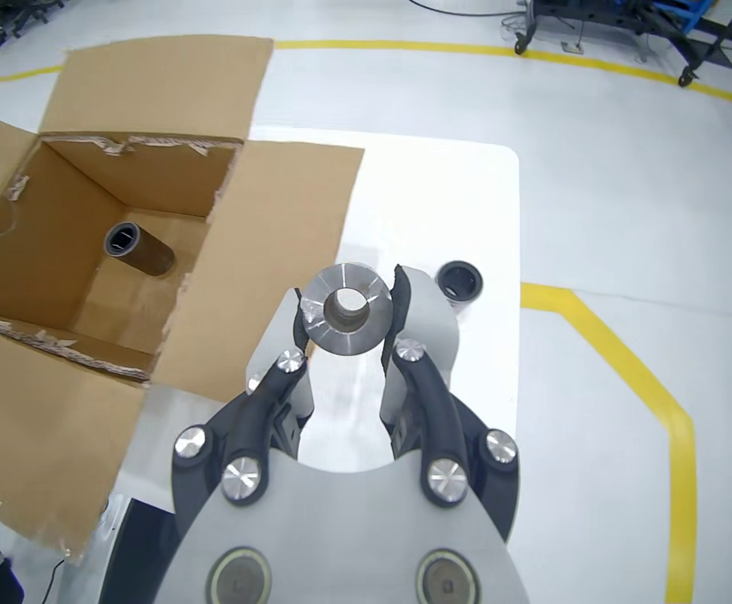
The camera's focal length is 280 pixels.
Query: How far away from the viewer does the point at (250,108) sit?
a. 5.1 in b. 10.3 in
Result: b
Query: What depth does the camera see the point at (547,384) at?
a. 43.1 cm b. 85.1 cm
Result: b
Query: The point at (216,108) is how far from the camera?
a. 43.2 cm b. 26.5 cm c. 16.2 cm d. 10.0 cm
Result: b
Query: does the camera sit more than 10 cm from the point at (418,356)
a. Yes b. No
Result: b
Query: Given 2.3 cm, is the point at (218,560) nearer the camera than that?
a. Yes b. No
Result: b
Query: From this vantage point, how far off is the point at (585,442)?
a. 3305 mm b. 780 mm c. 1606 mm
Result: b
